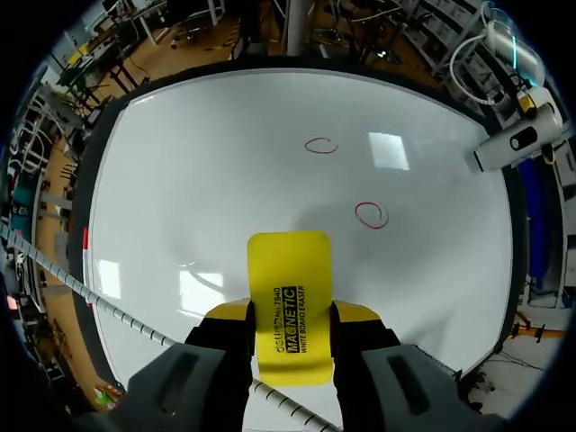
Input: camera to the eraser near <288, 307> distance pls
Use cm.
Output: 9.7 centimeters
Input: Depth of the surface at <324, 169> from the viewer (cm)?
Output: 20.9 centimeters
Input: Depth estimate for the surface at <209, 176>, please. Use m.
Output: 0.202 meters
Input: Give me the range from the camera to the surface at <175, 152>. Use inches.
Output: 8.1 inches
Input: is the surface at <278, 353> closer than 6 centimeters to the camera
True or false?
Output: false
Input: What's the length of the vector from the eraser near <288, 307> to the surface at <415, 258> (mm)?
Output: 186 millimeters
